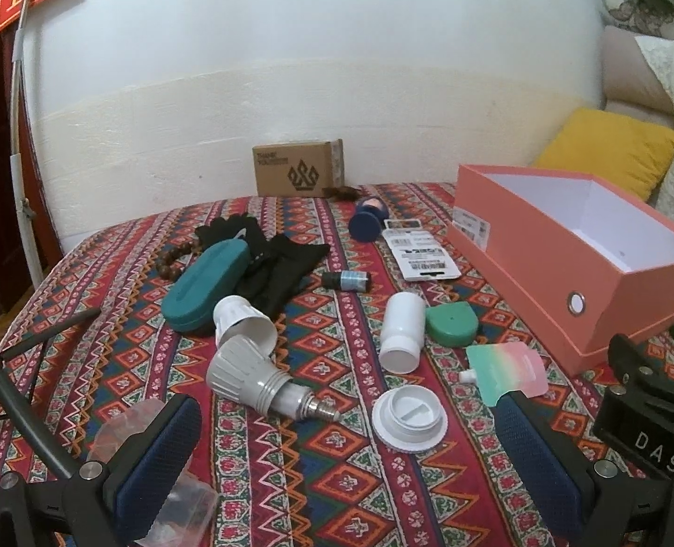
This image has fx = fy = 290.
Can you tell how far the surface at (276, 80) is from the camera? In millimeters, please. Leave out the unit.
629

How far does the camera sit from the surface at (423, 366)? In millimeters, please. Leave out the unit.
294

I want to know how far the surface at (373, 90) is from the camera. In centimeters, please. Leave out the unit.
67.1

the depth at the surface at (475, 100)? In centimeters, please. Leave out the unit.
69.8

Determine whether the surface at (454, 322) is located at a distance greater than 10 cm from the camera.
yep

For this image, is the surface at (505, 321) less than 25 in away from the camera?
yep

